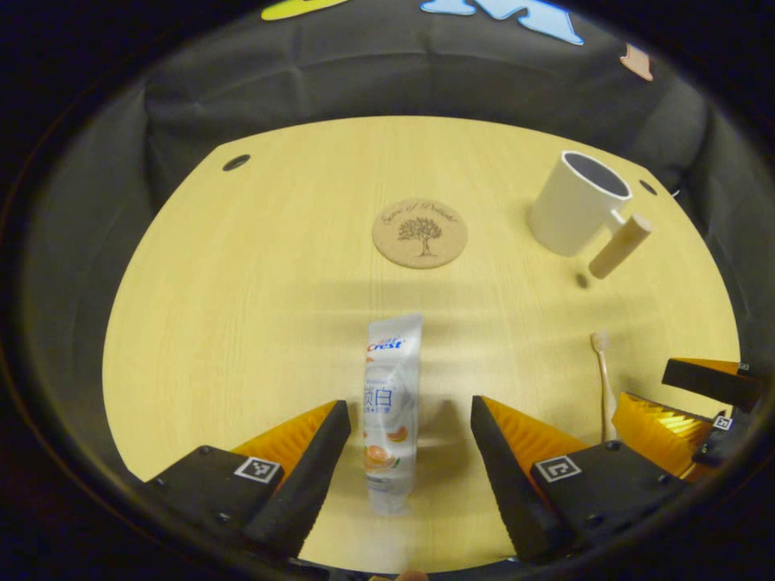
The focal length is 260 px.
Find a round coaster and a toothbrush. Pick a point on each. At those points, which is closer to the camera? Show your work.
Round coaster: pixel (421, 235), depth ≈ 24.0 cm
Toothbrush: pixel (600, 337), depth ≈ 19.6 cm
Comparison: 19.6 < 24.0
Answer: toothbrush
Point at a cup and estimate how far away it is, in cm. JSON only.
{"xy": [585, 194], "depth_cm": 16.9}
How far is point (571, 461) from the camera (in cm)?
6.4
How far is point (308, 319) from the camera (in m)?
0.197
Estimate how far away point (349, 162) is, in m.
0.301
